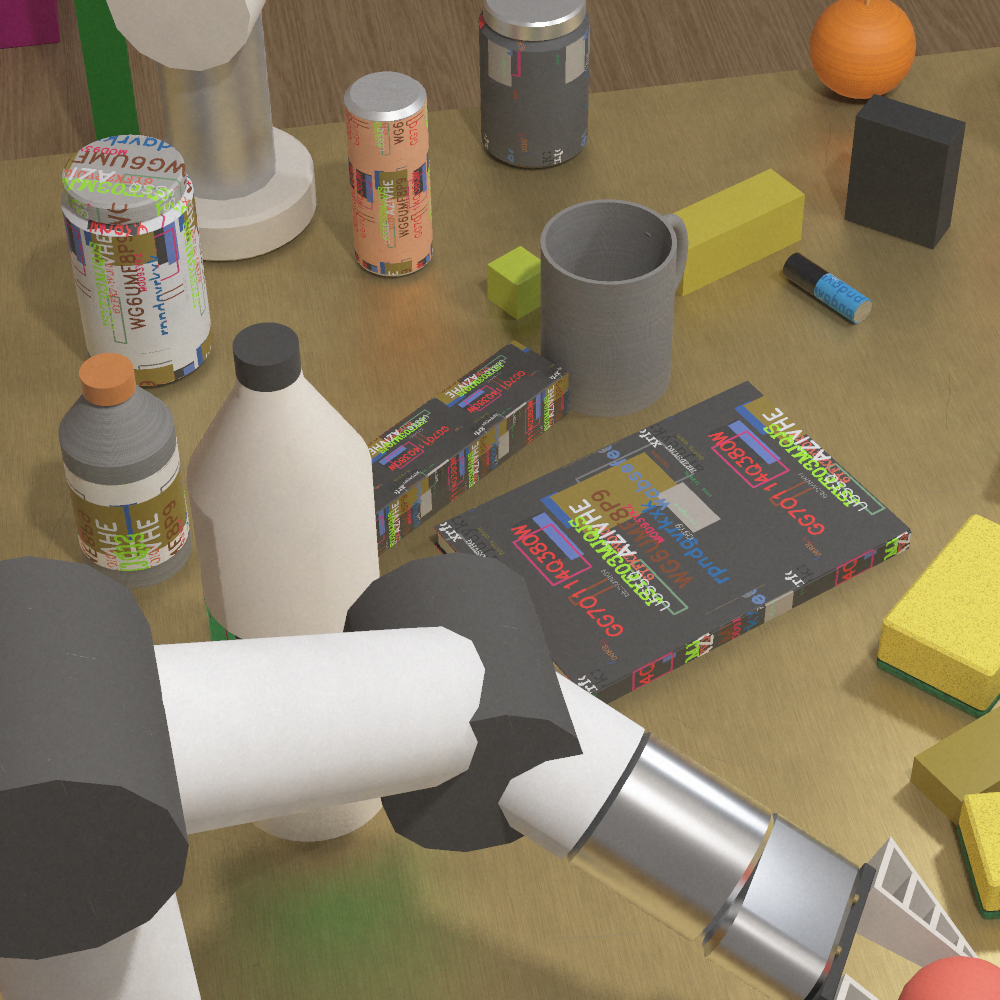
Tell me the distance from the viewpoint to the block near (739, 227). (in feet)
~5.1 ft.
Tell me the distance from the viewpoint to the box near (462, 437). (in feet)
~4.7 ft.
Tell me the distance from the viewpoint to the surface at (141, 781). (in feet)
~2.3 ft.
